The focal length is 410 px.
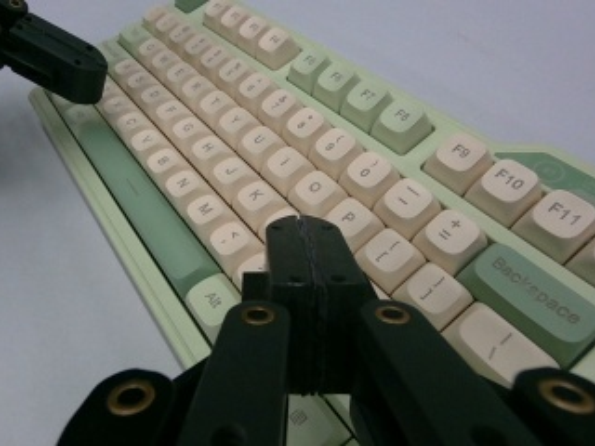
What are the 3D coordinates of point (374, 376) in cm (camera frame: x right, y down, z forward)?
(1.2, 2.3, 6.2)

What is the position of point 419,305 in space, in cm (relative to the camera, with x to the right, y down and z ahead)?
(3.6, 2.5, 12.5)

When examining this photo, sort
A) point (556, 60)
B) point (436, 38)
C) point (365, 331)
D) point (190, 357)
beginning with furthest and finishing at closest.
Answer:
1. point (436, 38)
2. point (556, 60)
3. point (190, 357)
4. point (365, 331)

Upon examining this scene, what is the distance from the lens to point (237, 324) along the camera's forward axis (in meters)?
0.066

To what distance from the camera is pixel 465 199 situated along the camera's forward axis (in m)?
0.147

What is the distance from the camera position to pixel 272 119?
179 mm

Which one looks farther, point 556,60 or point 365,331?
point 556,60

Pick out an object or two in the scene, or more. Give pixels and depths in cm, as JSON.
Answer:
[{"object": "keyboard", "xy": [354, 177], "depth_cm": 15.2}]

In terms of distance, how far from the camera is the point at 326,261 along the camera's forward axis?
0.082 m

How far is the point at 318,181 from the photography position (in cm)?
15.6

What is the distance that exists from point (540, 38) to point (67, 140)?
0.265m

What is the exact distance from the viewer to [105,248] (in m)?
0.188

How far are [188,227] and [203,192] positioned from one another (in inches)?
0.63

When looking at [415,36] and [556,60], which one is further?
[415,36]

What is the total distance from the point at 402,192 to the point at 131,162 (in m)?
0.120

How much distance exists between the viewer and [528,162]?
0.151 metres

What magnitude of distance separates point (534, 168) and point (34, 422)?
20.7 centimetres

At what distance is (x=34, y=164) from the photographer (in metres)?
0.232
